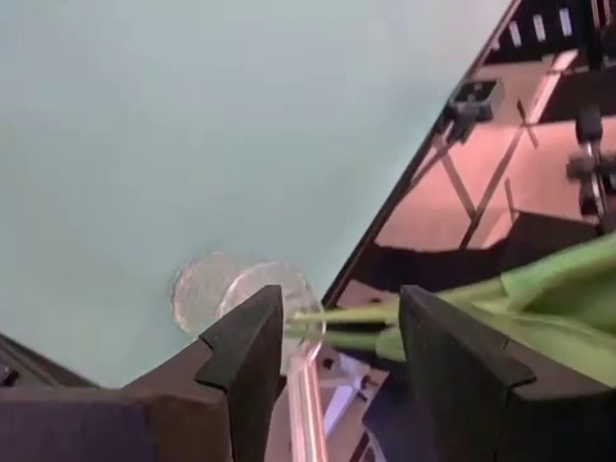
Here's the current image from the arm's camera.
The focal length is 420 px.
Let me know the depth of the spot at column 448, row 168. Approximately 85.9 inches.
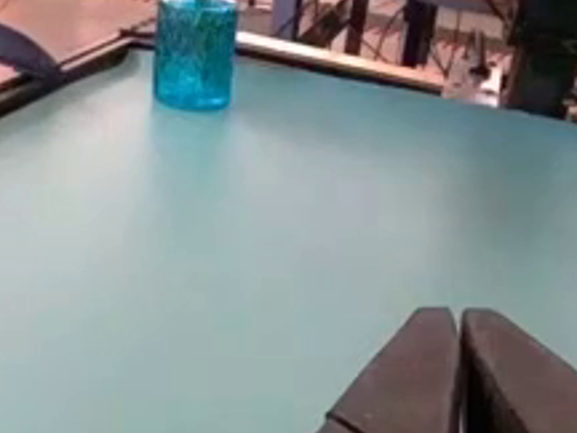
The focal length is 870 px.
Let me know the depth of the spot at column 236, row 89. Approximately 29.1 inches.
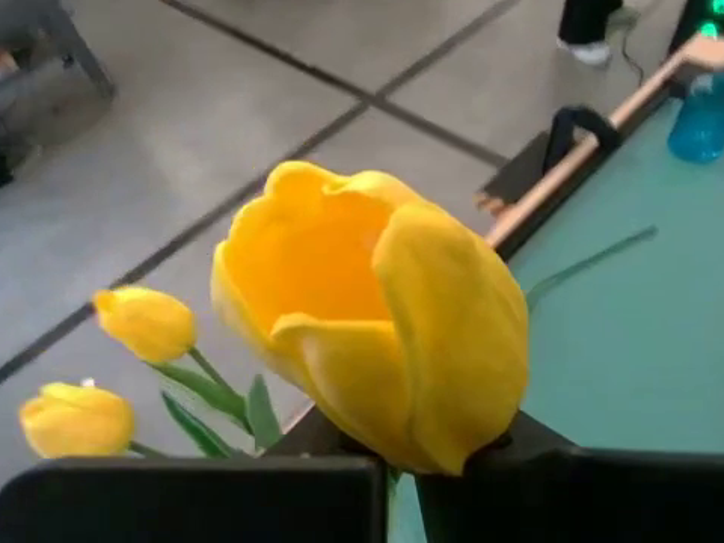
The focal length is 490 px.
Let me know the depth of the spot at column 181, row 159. Approximately 87.9 inches.
